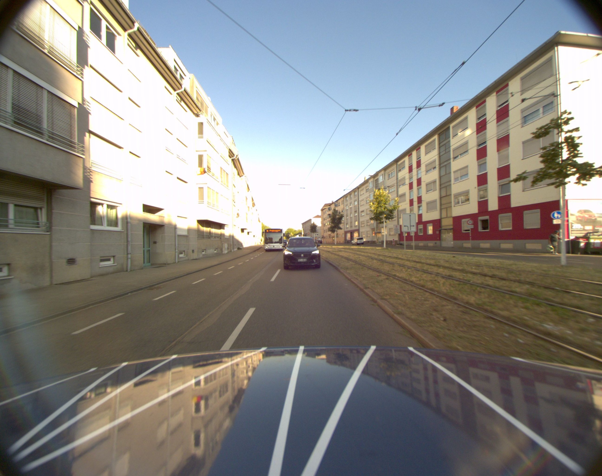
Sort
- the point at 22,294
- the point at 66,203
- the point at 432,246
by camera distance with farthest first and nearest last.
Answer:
the point at 432,246 > the point at 66,203 > the point at 22,294

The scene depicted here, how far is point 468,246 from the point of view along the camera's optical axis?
23787 mm

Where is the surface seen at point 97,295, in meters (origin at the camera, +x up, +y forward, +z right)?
(-1.71, 6.53, -6.31)

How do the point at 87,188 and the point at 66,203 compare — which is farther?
the point at 87,188

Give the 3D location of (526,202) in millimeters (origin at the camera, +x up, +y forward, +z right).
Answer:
(3232, 17897, 18976)

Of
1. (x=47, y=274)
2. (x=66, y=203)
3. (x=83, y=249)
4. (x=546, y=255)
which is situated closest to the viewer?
(x=47, y=274)

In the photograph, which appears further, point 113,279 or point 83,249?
point 113,279

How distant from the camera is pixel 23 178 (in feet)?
19.1

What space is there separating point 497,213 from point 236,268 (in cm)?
2446

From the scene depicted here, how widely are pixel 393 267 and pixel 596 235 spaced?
18860 mm

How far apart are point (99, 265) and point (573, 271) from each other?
18.5 meters

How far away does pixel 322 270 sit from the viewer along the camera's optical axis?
10203mm

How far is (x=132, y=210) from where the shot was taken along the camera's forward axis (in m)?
10.7

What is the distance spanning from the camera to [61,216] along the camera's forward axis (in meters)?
7.52

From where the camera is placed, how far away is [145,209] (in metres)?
12.7

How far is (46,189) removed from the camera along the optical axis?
23.0ft

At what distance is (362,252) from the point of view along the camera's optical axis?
59.3 feet

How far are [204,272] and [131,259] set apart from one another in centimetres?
344

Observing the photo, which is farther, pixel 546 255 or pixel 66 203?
pixel 546 255

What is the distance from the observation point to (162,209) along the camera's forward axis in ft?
42.9

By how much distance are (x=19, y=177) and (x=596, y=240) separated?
98.3ft

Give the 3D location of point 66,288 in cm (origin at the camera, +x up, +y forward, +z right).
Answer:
(-169, 745, -831)

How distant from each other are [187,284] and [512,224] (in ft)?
85.5
